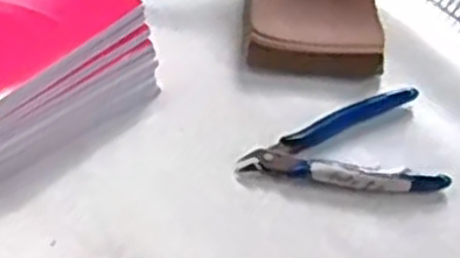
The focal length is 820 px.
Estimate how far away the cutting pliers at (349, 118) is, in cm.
48.8
